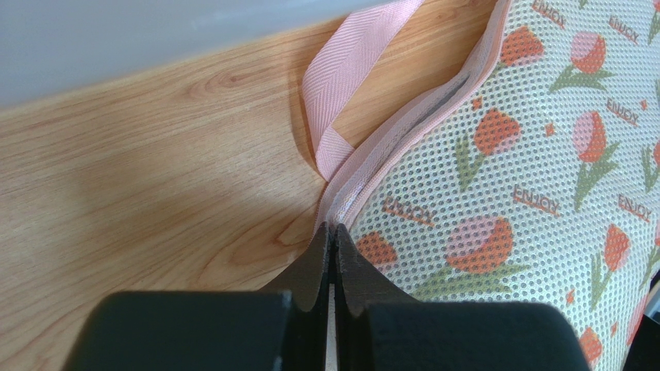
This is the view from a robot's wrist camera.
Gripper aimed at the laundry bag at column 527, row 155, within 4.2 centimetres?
No
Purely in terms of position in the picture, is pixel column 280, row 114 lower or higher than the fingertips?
Higher
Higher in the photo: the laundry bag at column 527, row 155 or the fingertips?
The laundry bag at column 527, row 155
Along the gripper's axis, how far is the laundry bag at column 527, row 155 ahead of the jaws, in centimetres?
4
